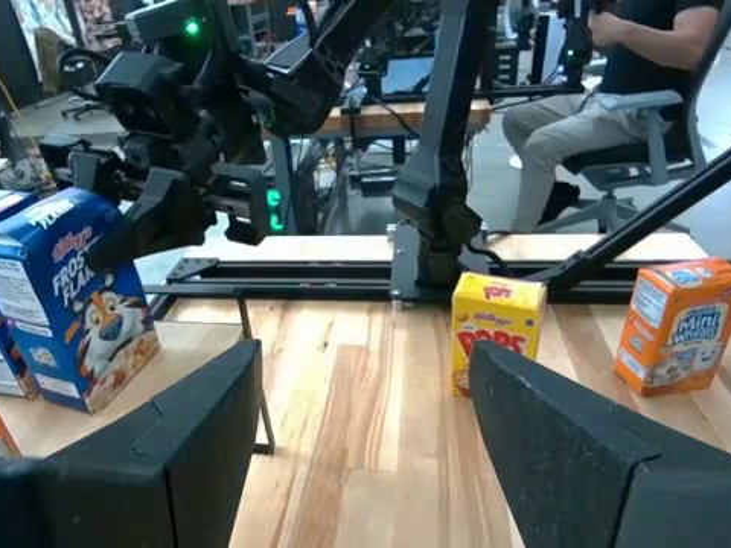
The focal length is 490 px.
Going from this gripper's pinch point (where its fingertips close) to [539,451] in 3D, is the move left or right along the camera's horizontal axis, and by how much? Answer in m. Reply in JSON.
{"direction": "right", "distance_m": 0.026}

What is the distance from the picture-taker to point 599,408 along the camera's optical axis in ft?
0.246

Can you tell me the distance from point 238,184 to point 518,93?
1.558 metres

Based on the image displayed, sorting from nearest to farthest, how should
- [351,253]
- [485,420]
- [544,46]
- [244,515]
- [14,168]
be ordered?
[485,420]
[244,515]
[351,253]
[544,46]
[14,168]

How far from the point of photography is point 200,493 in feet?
0.222

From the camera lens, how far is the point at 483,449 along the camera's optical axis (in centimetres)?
44.6

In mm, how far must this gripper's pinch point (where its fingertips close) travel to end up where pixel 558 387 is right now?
40

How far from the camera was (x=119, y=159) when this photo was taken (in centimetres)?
33.7

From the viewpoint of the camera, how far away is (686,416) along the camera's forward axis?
1.544ft

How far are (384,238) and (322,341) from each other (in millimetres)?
263

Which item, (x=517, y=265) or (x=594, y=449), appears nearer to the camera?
(x=594, y=449)

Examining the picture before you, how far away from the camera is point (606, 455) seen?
6.4 cm

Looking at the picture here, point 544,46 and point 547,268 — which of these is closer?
point 547,268

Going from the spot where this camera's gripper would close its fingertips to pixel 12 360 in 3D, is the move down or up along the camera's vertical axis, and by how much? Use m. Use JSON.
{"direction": "down", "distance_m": 0.035}

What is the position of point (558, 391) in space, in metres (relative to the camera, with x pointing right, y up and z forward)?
(0.031, -0.019, 0.081)

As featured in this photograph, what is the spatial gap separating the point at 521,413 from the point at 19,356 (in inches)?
13.01

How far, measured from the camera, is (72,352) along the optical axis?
279mm

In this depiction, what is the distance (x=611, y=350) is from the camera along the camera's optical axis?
0.551 meters

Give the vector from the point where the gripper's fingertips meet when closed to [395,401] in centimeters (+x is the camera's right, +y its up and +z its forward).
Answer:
(2.7, -10.8, 39.1)

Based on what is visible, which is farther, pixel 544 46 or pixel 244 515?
pixel 544 46

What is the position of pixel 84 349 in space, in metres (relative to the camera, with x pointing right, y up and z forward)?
(-0.171, -0.046, 0.287)

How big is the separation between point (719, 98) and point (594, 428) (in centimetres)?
511.6

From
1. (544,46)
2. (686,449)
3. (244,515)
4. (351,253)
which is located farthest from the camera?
(544,46)

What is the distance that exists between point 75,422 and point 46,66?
6.237 meters

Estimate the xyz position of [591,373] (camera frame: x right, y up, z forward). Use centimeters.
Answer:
(23.1, -10.2, 52.2)

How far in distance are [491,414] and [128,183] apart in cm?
32.4

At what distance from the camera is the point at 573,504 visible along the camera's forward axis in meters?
0.071
